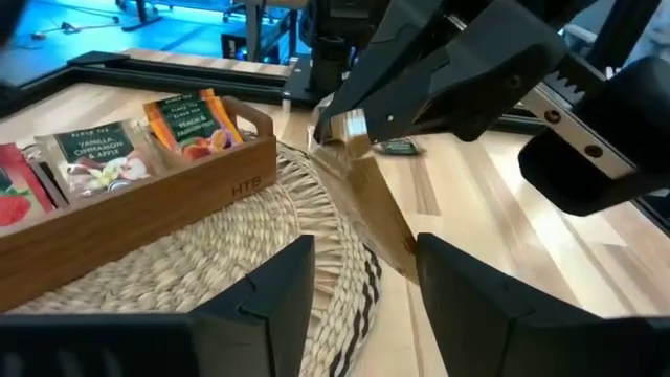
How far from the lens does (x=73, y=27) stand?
10.769 feet

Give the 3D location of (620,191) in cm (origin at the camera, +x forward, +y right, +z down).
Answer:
(13.0, 11.0, 0.0)

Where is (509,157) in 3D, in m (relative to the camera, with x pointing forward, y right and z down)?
(0.439, 0.224, -0.045)

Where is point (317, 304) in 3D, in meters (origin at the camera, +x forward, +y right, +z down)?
(0.225, -0.013, 0.074)

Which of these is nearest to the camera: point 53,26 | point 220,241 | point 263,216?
point 220,241

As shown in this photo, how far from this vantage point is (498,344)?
0.202 ft

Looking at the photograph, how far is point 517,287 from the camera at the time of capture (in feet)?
0.224

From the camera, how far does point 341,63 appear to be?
45.9cm

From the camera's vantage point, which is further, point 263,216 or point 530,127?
point 530,127

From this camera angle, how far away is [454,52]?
11.6cm

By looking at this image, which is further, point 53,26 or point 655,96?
point 53,26

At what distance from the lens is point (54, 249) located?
202 mm

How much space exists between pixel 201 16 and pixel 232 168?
4.578 meters

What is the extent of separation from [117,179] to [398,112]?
8.72 inches

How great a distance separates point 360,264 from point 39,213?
214 mm

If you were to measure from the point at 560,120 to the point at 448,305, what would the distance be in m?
0.097

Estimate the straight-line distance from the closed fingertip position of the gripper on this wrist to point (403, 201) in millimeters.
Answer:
234

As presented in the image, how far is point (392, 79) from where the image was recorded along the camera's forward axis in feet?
0.395

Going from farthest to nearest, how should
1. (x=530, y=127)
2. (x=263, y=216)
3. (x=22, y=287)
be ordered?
(x=530, y=127) > (x=263, y=216) > (x=22, y=287)

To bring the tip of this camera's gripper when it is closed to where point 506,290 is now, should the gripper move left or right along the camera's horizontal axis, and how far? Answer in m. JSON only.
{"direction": "right", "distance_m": 0.024}

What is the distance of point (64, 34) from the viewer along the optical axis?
3.141 metres

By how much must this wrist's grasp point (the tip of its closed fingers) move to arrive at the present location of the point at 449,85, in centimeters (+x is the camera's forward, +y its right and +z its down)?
(0.4, 2.8, -5.5)

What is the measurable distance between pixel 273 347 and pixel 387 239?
5.4 centimetres

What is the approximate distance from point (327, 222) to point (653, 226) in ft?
1.117

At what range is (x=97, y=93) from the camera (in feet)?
1.509

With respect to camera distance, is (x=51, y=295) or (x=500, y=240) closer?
(x=51, y=295)

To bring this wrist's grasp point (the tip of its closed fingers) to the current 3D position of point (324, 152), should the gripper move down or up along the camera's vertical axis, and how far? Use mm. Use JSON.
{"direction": "up", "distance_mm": 31}
